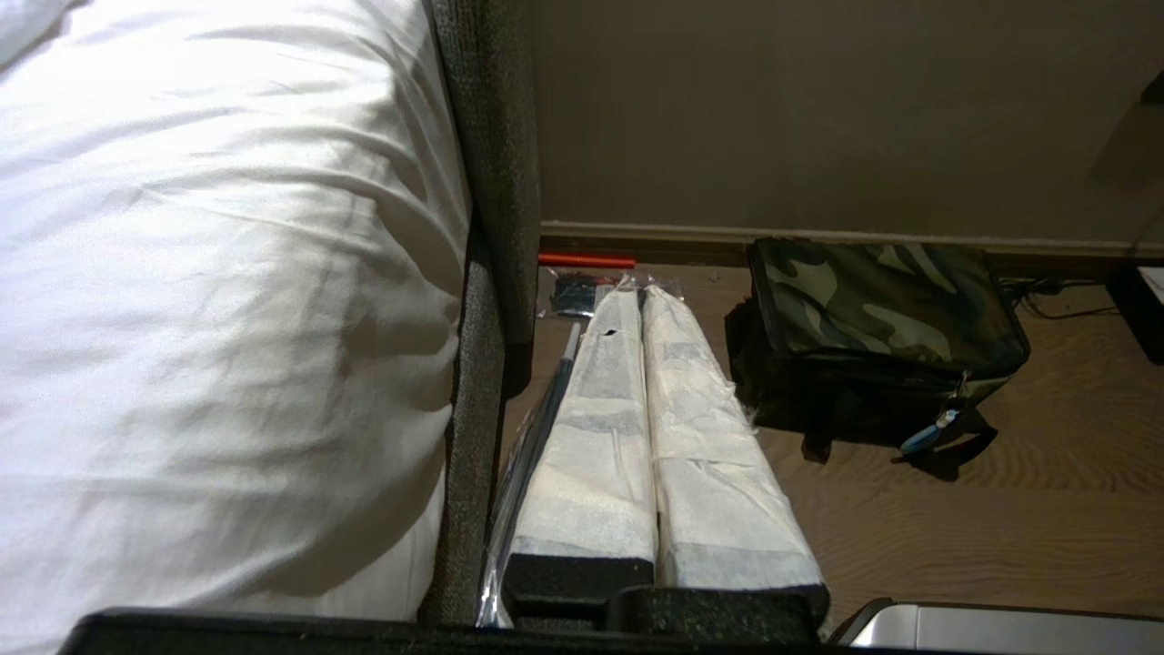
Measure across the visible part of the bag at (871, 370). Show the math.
True size ~ 26.8 cm
Opposite edges: (862, 441), (890, 244)
Size in pixels = sqrt((890 - 862)**2 + (441 - 244)**2) = 199 px
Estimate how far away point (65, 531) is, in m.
0.167
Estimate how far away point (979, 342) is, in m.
0.707
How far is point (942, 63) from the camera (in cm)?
68.6
